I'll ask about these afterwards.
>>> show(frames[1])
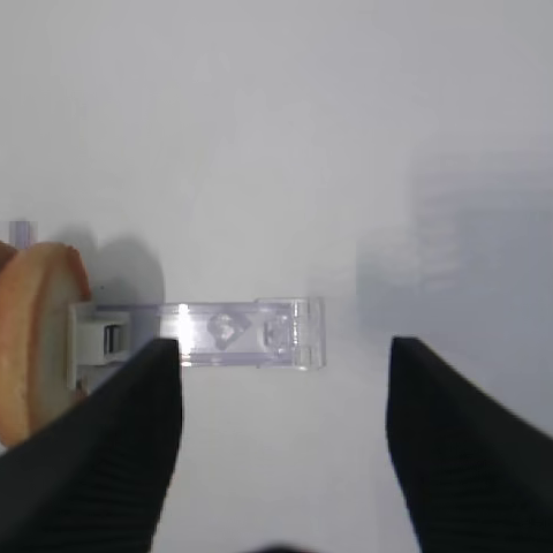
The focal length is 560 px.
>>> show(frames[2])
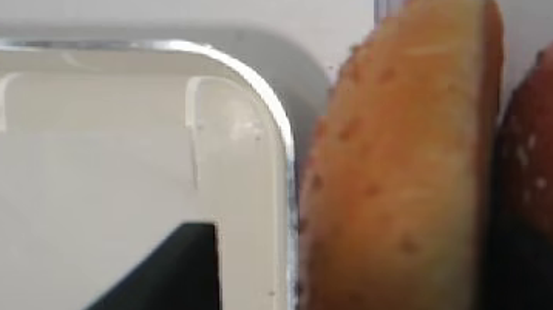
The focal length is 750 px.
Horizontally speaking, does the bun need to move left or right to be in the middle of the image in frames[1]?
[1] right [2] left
[1]
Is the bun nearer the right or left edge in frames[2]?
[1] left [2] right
[2]
